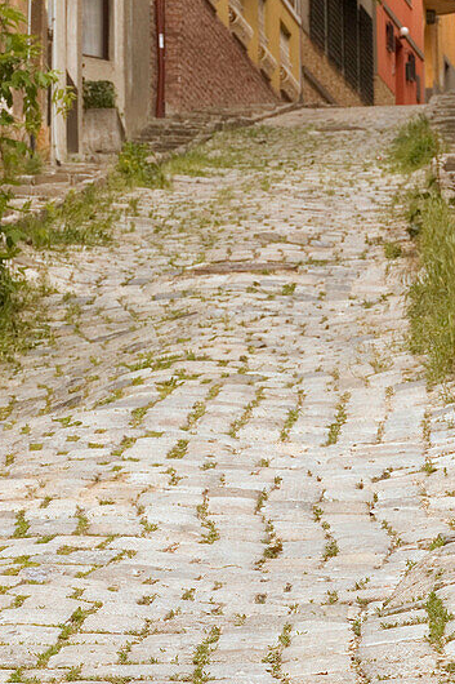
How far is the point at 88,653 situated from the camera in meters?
5.47

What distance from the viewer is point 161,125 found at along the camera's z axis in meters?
25.5

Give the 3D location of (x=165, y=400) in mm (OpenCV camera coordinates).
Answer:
(-338, 321, 9502)

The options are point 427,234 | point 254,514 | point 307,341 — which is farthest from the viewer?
point 427,234

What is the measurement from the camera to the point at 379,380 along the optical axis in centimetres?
986

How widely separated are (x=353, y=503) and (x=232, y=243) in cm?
792

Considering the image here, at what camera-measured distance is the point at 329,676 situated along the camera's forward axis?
16.8 feet

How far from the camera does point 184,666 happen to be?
17.6 feet

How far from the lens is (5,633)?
5.65 meters

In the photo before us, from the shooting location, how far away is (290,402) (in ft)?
31.3

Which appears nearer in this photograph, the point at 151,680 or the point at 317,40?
the point at 151,680

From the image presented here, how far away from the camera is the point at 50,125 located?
67.5ft

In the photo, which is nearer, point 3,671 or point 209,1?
point 3,671

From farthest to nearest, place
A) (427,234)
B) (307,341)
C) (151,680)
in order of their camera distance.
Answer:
(427,234)
(307,341)
(151,680)

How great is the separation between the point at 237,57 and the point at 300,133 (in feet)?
23.2

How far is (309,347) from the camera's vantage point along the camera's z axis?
11.0m

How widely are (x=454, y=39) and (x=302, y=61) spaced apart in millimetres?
23754

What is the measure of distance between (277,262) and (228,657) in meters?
8.85

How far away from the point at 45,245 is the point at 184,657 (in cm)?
931

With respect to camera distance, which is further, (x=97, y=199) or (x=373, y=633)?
(x=97, y=199)

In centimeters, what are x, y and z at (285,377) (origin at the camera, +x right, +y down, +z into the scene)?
(34, 21, 1016)

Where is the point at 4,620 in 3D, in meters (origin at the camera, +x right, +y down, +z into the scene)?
(-0.75, 0.93, 5.80)

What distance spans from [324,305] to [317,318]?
17.6 inches
